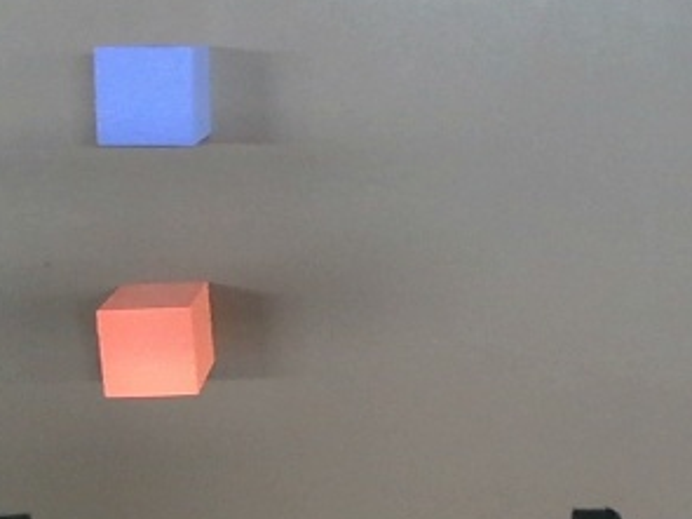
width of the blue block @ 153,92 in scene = 6.9 cm
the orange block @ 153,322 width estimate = 7.3 cm
